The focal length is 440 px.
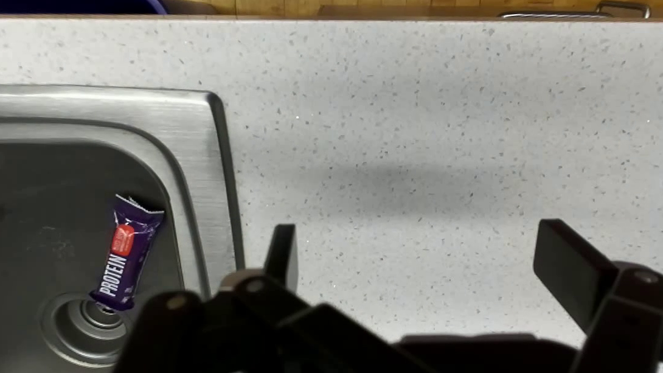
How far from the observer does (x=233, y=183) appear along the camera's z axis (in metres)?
0.311

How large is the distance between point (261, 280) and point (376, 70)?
196 mm

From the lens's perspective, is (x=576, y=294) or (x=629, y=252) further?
(x=629, y=252)

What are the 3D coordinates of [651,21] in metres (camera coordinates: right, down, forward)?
(0.193, -0.099, 0.268)

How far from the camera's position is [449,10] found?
3.575 feet

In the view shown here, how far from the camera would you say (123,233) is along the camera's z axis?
18.06 inches

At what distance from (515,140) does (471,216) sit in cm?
6.2

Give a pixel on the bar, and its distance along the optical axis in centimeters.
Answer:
(127,254), 46.9 centimeters

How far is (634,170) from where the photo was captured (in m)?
0.308

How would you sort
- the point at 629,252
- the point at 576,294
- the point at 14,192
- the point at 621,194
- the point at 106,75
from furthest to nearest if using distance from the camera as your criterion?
the point at 14,192, the point at 629,252, the point at 621,194, the point at 106,75, the point at 576,294

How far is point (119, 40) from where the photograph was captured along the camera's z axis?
0.891ft

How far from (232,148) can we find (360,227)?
0.108m

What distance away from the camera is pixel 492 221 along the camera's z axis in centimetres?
32.5

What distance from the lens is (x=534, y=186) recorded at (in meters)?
0.313

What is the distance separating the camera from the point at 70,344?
1.845 ft

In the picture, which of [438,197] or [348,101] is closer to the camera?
[348,101]

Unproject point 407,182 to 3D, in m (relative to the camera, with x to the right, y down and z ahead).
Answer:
(0.054, -0.003, 0.312)

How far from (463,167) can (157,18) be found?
21.8 cm
